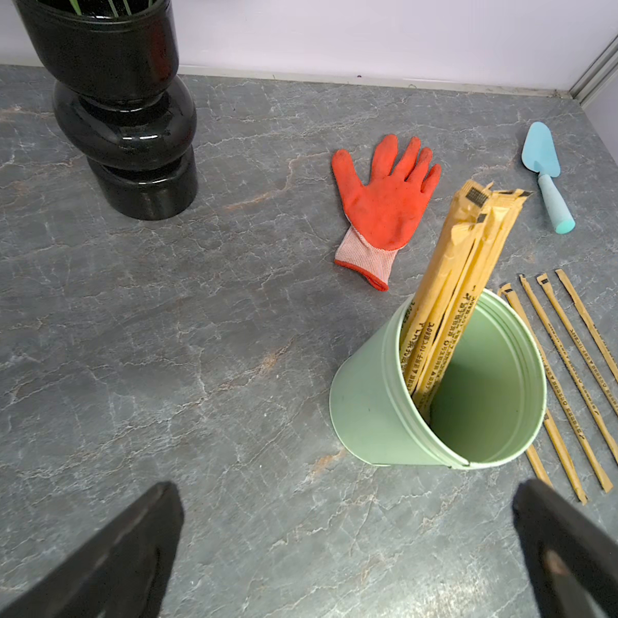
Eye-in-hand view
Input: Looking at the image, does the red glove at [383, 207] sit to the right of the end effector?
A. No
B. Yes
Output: B.
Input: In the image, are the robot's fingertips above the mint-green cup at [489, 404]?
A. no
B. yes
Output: A.
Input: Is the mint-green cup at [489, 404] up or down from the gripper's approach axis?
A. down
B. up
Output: A.
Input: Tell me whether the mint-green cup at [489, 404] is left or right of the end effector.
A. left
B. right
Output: B.
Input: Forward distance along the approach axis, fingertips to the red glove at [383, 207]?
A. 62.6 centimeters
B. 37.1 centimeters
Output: B.
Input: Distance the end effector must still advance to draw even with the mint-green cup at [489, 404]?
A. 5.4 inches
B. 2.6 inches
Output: A.
